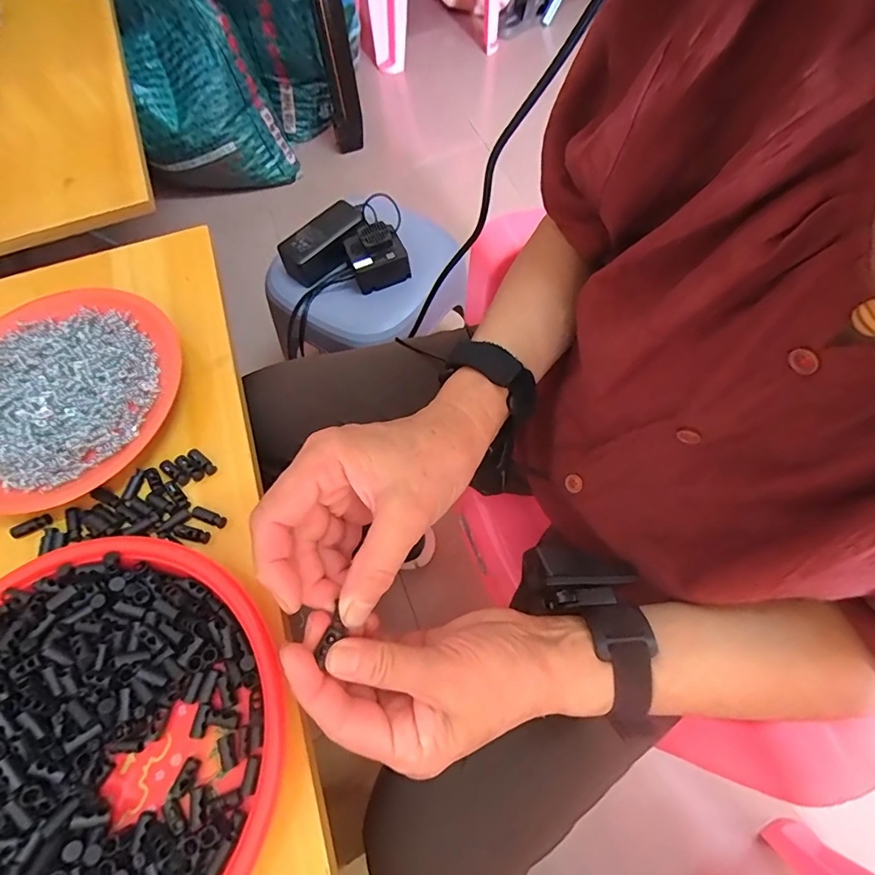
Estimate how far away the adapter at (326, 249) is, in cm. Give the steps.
Endpoints: (285, 270), (363, 215)
Actual size ~ 13.8 cm
Apparent size = sqrt((363 - 285)**2 + (270 - 215)**2) = 95 px
Focal length ~ 470 px
Distance from the camera = focal length * actual size / apparent size = 470 * 13.8 / 95 = 68.3 cm
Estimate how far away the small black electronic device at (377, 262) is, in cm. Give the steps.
Endpoints: (365, 224), (388, 287)
Actual size ~ 9.6 cm
Apparent size = sqrt((388 - 365)**2 + (287 - 224)**2) = 67 px
Distance from the camera = focal length * actual size / apparent size = 470 * 9.6 / 67 = 67.3 cm
